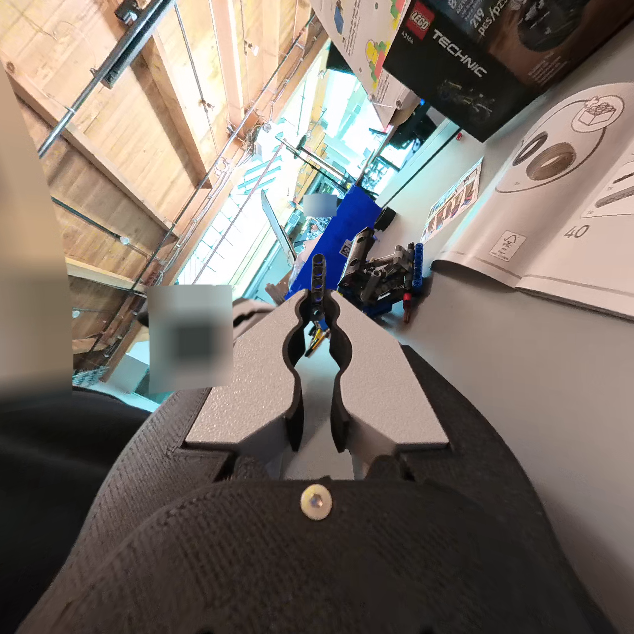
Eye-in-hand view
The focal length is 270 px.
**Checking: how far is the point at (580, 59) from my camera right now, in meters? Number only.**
0.204

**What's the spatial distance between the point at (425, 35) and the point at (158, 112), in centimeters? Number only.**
456.1

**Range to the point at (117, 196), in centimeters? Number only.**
356.5

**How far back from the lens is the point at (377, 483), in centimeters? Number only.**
5.2

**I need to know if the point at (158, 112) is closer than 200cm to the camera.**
no

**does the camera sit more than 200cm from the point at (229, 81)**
yes

